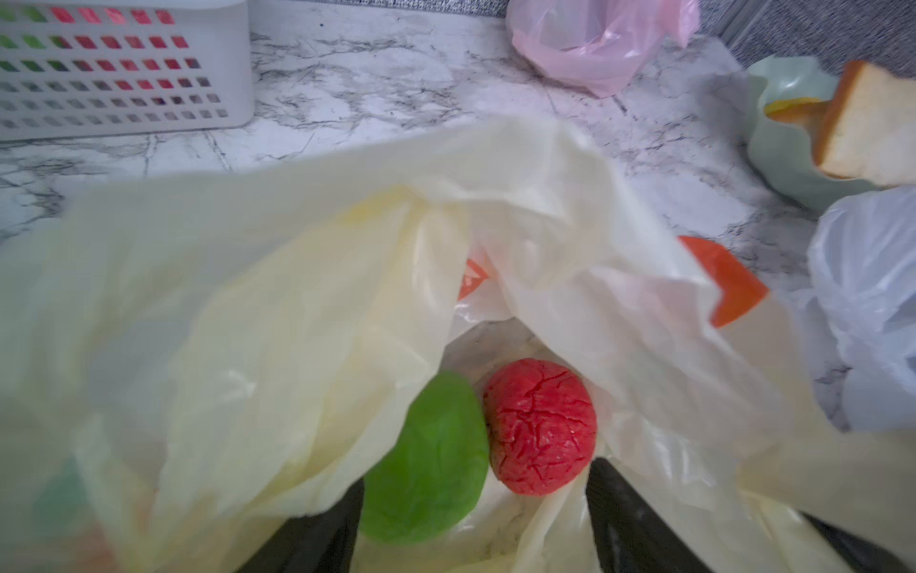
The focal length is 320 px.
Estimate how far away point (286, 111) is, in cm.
27.2
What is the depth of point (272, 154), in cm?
25.5
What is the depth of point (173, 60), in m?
0.194
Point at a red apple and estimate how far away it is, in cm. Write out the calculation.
Location: (541, 427)
Endpoints: (488, 434), (596, 417)
Span in the image = √((596 - 488)² + (434 - 417)²) = 109 px
Actual span ≈ 5.0 cm
Depth = focal length · actual span / span in the image = 320 · 5.0 / 109 = 14.7 cm
